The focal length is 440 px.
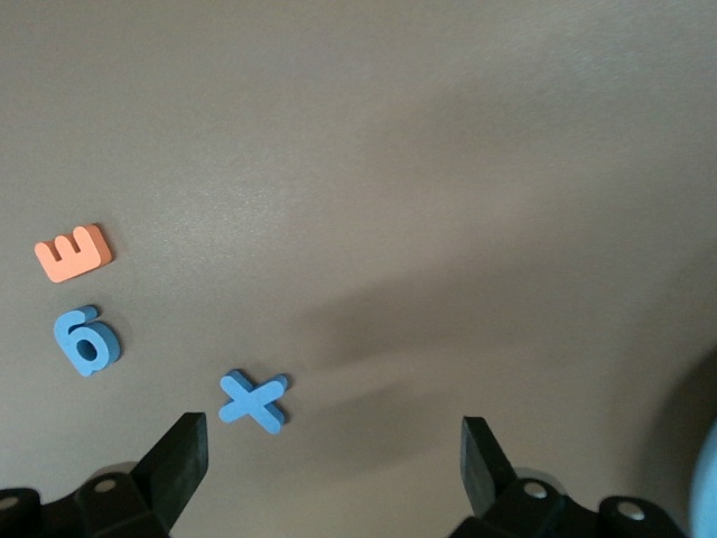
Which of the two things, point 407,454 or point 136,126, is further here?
point 407,454

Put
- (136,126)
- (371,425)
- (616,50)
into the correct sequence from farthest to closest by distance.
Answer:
(371,425) → (136,126) → (616,50)

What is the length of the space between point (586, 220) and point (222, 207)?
158 mm

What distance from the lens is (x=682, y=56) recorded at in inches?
6.40

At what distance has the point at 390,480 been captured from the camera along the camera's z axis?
221mm

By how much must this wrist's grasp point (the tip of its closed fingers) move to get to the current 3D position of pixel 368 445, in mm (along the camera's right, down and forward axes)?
(13, 24, 53)

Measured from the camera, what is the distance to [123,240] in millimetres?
206

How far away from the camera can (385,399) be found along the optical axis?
8.28 inches

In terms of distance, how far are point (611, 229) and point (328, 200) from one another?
12.0 centimetres

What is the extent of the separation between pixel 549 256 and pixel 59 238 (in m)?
0.222

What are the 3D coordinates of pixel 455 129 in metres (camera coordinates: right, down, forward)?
(0.038, -0.059, 0.177)

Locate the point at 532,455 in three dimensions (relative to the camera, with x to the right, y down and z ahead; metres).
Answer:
(0.083, 0.088, 0.209)

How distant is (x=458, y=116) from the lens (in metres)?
0.176

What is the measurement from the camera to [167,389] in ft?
0.732

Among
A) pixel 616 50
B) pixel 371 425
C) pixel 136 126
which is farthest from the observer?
pixel 371 425

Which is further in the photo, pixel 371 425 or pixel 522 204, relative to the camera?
pixel 371 425

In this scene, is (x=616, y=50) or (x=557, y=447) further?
(x=557, y=447)

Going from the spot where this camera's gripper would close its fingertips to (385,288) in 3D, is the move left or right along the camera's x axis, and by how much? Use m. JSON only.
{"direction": "right", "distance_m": 0.021}

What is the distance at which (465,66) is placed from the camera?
171 millimetres

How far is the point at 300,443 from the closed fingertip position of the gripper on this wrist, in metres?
0.066

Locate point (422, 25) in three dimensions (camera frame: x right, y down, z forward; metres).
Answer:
(0.024, -0.098, 0.169)

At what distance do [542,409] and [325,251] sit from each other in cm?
12.6

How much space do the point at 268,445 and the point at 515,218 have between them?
0.542ft

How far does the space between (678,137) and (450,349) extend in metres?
0.125

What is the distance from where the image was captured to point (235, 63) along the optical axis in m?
0.181

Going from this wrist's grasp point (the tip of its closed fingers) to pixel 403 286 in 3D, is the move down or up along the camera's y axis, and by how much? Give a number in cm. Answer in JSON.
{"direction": "up", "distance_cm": 5.7}

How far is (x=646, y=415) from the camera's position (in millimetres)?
198
